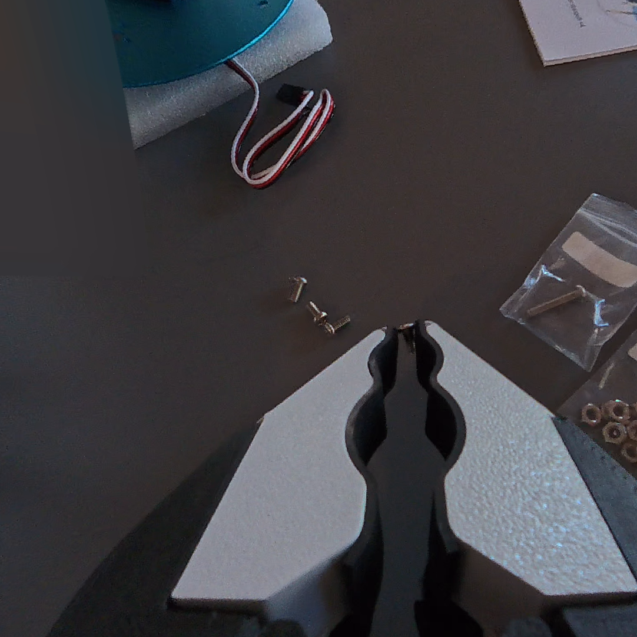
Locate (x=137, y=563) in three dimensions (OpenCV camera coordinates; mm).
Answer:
(-25, 36, 72)

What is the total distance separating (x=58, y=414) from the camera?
0.628 ft

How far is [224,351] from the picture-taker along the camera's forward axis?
0.186m

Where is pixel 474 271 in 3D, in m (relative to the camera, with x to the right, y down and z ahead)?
(0.061, -0.017, 0.174)

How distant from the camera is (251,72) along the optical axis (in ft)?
0.783

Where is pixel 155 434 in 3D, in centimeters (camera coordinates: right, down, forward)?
(-5.4, 4.3, 17.8)

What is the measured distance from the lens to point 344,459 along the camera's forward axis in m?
0.085

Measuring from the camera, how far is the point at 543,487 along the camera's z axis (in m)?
0.071

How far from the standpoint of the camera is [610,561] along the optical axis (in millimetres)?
57

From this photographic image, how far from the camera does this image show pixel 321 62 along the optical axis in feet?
0.799

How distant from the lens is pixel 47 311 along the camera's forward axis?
0.703 feet

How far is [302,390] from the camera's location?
0.350 ft
